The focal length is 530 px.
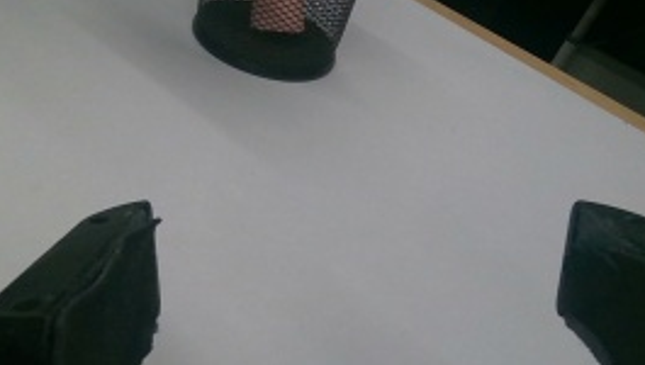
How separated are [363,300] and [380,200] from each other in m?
0.058

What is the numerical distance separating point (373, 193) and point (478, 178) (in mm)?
66

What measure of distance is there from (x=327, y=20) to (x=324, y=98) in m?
0.040

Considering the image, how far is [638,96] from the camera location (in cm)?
151.3

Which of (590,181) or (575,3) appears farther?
(575,3)

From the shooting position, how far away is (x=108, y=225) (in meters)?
0.083

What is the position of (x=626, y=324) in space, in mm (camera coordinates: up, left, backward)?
(-21, -45, -78)

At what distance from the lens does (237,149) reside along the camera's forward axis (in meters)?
0.225

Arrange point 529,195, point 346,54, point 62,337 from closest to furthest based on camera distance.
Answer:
point 62,337 < point 529,195 < point 346,54

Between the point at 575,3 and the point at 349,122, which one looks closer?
the point at 349,122

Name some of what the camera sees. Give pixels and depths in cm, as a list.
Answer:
- cup [268, 52]: 27.6 cm

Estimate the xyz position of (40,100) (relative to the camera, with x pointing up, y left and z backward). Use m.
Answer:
(0.033, 0.113, -0.210)

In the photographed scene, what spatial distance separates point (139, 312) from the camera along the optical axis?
0.272ft

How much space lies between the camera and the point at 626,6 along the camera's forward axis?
1447 millimetres

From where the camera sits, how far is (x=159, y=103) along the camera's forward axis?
0.767 feet

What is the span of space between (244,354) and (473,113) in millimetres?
223

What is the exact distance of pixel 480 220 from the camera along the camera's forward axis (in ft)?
0.784

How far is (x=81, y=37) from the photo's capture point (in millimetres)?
254
